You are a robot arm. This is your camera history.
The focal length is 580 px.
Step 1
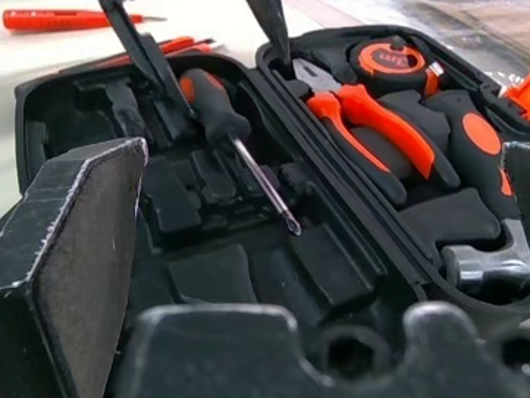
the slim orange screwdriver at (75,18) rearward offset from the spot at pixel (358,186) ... 159 mm
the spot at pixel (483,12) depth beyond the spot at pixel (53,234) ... 408 mm
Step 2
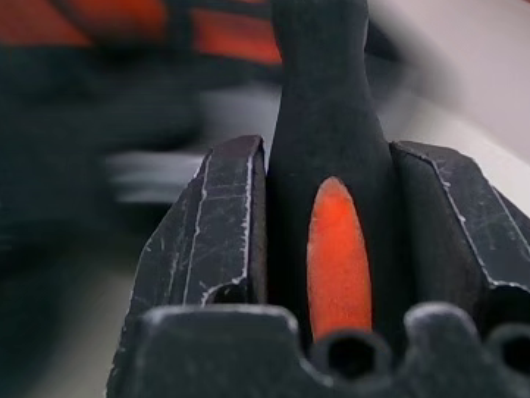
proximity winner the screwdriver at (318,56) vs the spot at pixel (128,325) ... the spot at pixel (128,325)
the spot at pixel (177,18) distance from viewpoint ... 213 mm
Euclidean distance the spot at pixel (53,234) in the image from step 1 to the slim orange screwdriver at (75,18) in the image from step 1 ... 423 mm
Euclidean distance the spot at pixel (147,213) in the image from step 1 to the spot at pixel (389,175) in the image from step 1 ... 121 mm
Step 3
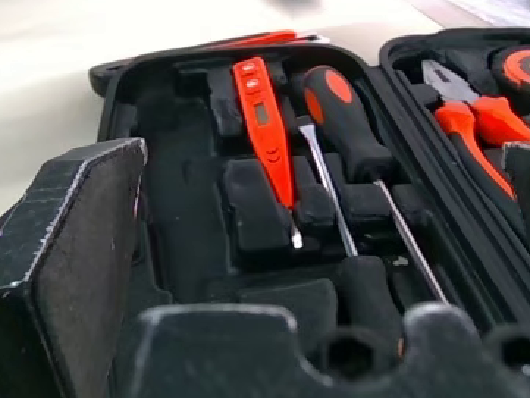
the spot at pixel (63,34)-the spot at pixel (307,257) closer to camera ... the spot at pixel (307,257)
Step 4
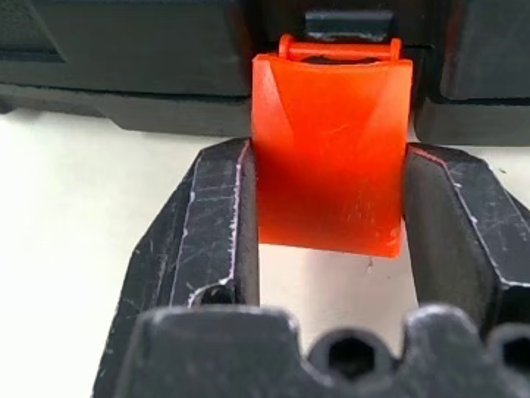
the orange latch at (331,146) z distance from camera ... 99 mm
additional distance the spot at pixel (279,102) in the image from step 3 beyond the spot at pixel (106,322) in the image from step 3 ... 213 mm
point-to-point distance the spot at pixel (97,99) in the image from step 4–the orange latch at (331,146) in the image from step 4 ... 61 mm
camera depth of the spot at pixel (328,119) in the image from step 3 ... 280 mm
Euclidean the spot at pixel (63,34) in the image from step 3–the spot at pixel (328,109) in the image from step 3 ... 203 mm
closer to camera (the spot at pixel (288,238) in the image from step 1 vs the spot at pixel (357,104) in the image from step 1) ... the spot at pixel (288,238) in the image from step 1
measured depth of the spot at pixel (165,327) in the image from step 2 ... 64 mm
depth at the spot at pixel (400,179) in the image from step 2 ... 97 mm
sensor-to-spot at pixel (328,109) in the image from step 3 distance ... 283 mm
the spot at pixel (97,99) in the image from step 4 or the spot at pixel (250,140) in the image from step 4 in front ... the spot at pixel (250,140) in the image from step 4
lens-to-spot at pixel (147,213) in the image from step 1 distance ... 268 mm
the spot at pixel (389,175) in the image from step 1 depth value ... 295 mm
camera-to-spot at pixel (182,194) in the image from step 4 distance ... 81 mm
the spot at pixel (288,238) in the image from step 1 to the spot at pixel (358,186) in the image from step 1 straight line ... 45 mm
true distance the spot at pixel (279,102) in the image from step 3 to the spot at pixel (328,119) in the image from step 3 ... 28 mm
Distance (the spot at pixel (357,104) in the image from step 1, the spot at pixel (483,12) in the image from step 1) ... 210 mm
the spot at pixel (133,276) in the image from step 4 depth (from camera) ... 68 mm
